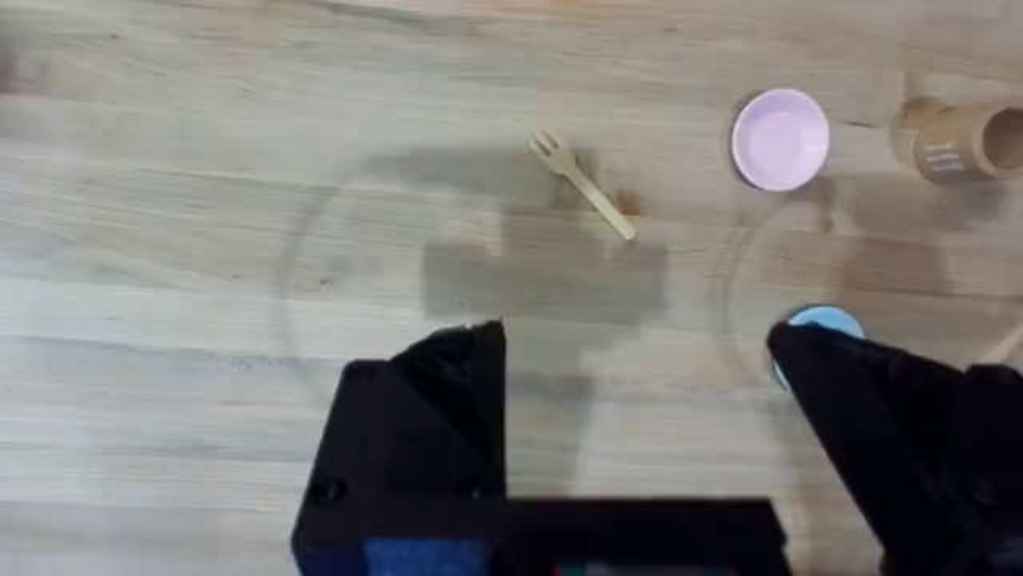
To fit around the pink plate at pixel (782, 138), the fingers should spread 8.2 centimetres.
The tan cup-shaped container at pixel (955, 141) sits 44.1 centimetres from the camera.
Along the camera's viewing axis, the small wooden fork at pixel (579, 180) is 46.5 centimetres out.
